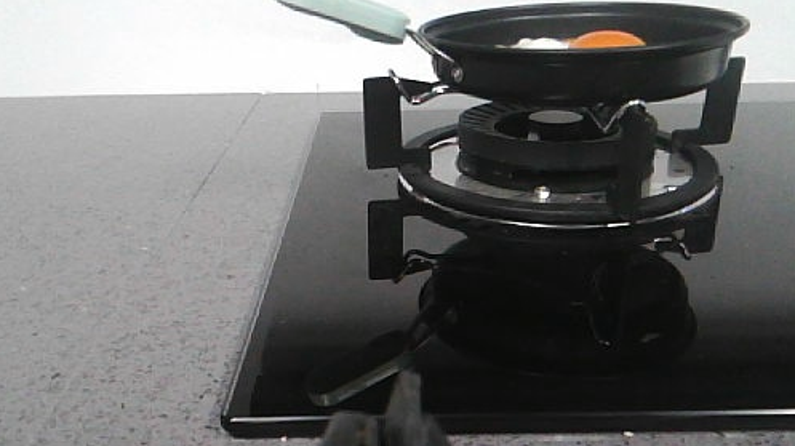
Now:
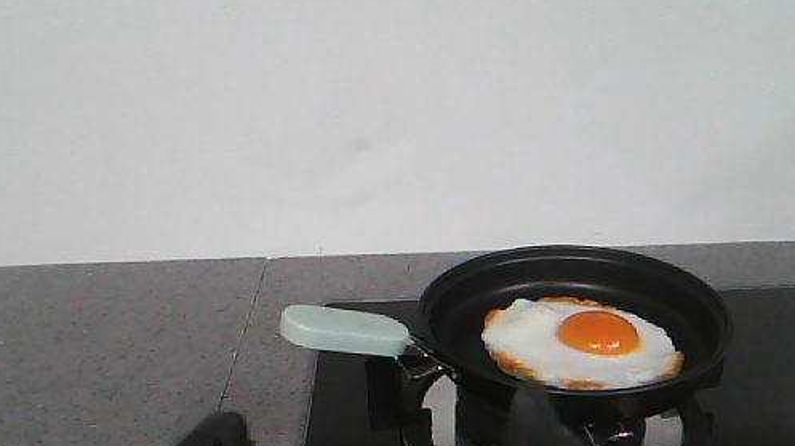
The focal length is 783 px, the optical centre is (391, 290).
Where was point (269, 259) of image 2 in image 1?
[264, 94]
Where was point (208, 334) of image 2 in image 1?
[200, 135]
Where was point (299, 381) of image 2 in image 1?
[294, 156]
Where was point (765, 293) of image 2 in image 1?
[774, 105]
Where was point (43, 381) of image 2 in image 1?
[28, 161]
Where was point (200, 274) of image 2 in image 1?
[193, 103]
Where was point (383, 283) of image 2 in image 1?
hidden
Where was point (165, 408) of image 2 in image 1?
[154, 176]
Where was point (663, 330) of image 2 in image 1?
hidden
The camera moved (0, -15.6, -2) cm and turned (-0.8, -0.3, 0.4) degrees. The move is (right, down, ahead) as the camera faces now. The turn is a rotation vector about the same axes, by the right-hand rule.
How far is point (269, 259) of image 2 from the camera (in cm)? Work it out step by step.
In image 1: (264, 94)
Lens distortion: small
Without the rotation = (264, 94) rotated by (0.8, 0.3, -0.4) degrees = (266, 83)
Parallax in y = 83 - 259 = -176 px
Pixels from centre = 83 - 290 = -207 px
Depth = (focal length · move down - pixels from centre · move ahead) / parallax = (783 · (-15.6) - (-207) · (-2)) / (-176) = (-12214.8 - 414) / (-176) = -12628.8 / (-176) = 71.8 cm
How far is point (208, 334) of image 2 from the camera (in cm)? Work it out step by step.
In image 1: (200, 135)
Lens distortion: small
Without the rotation = (200, 135) rotated by (0.8, 0.3, -0.4) degrees = (203, 125)
Parallax in y = 125 - 334 = -209 px
Pixels from centre = 125 - 290 = -165 px
Depth = (focal length · move down - pixels from centre · move ahead) / parallax = (783 · (-15.6) - (-165) · (-2)) / (-209) = (-12214.8 - 330) / (-209) = -12544.8 / (-209) = 60.0 cm
